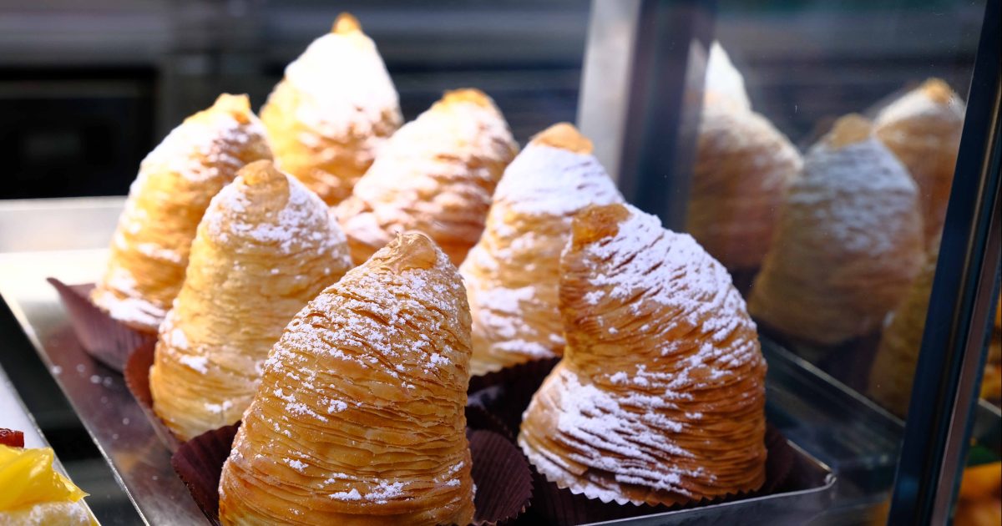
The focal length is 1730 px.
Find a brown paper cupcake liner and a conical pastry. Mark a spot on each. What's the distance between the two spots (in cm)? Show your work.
Brown paper cupcake liner: at (144, 391), depth ~ 65.4 cm
Conical pastry: at (647, 370), depth ~ 60.4 cm
Difference across the image ~ 18.7 cm
Depth difference = 65.4 - 60.4 = 5.0 cm
Distance = sqrt(difference across the image**2 + depth difference**2) = sqrt(18.7**2 + 5.0**2) = 19.4 cm
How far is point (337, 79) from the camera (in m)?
0.786
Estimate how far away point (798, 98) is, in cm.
69.9
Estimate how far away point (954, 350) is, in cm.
62.8
